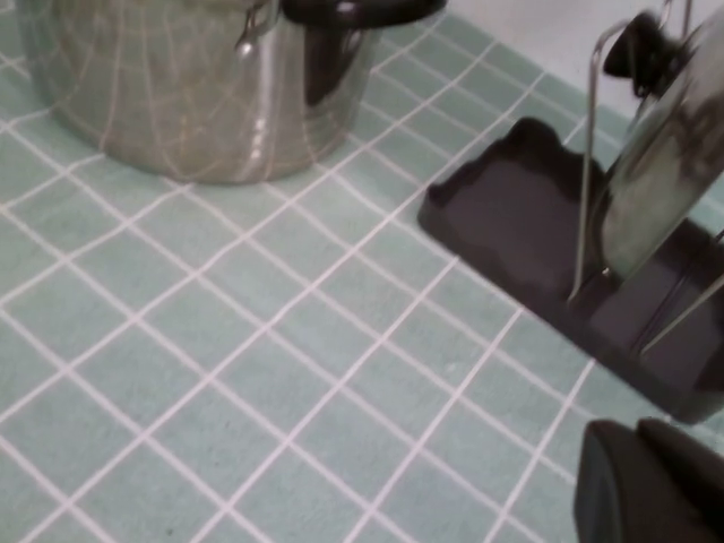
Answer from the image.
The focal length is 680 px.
rack pixel: column 520, row 226
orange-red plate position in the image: no orange-red plate visible
true distance point column 284, row 260 to point column 542, row 55: 310 millimetres
depth of point column 556, row 293: 371 millimetres
